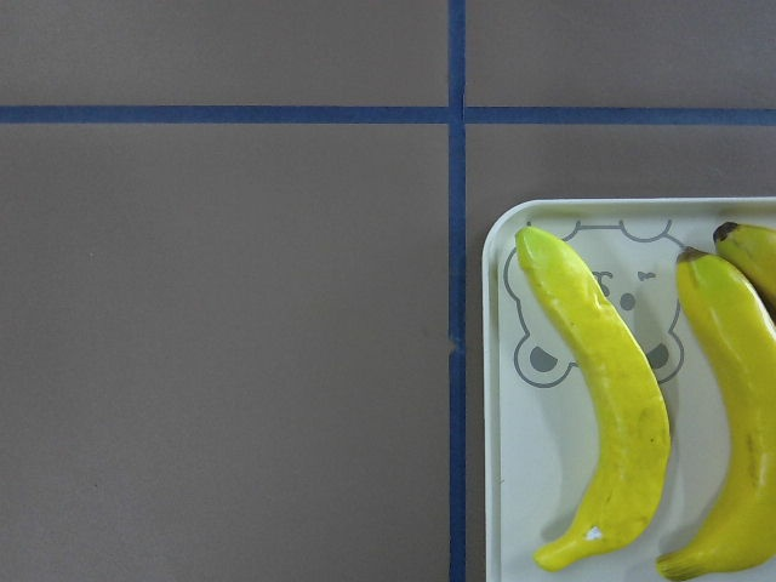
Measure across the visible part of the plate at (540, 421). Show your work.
Physical span: about 14.7 cm
Opposite edges: (485, 389), (718, 389)
Apparent span = 718 - 485 = 233 px
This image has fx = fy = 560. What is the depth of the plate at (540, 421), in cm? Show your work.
Distance = focal length * physical span / apparent span = 560 * 14.7 / 233 = 35.3 cm
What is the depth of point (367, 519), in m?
0.34
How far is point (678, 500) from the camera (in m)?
0.35
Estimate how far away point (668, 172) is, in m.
0.34
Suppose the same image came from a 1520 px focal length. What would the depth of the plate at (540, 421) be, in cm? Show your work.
Distance = focal length * physical span / apparent span = 1520 * 14.7 / 233 = 95.9 cm
